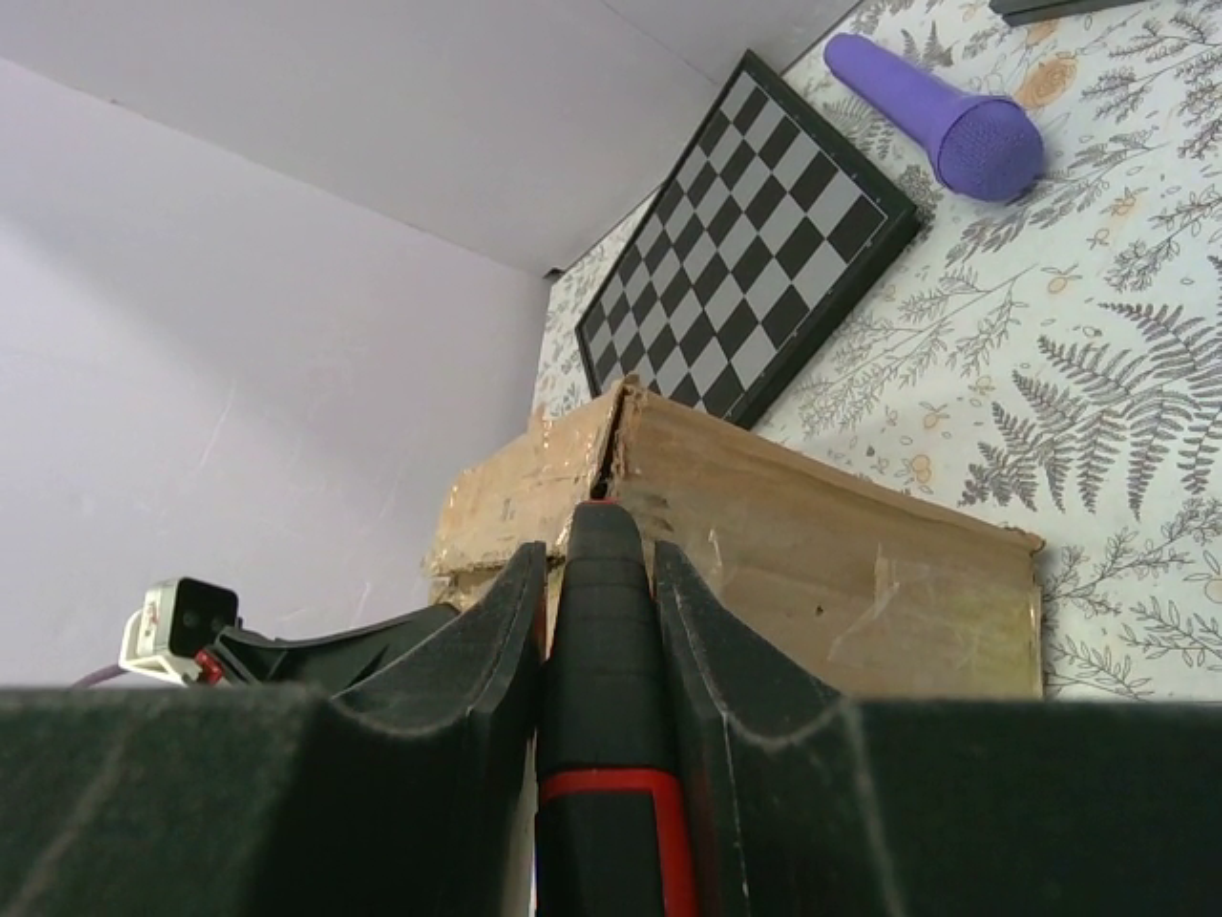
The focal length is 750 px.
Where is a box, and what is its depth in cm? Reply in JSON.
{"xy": [892, 593], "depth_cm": 27.4}
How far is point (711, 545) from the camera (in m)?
0.237
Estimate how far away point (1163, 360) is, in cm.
30.9
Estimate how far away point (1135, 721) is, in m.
0.033
